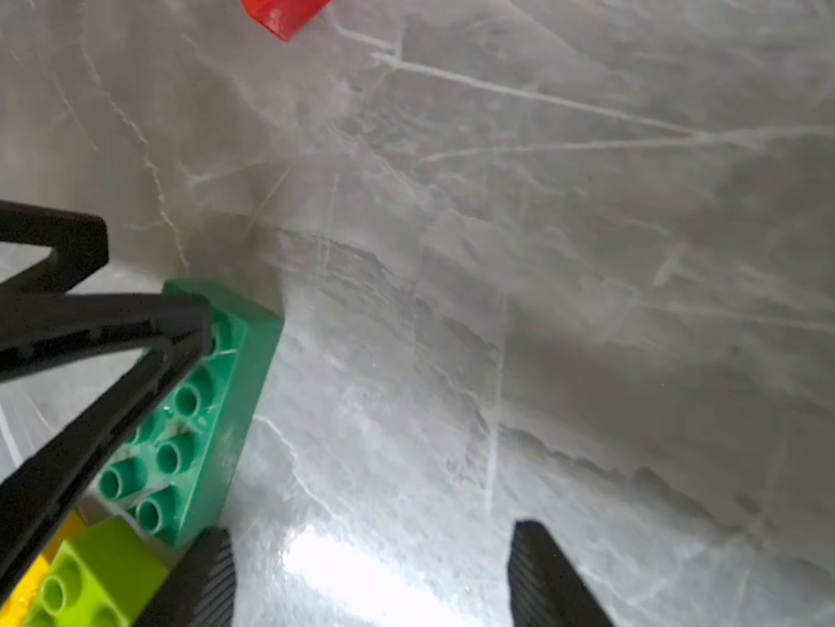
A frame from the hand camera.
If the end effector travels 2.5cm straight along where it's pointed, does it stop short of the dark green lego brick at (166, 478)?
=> Yes
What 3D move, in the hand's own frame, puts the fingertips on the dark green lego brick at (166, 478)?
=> Move 0.05m to the left, 0.04m down and 0.05m forward.
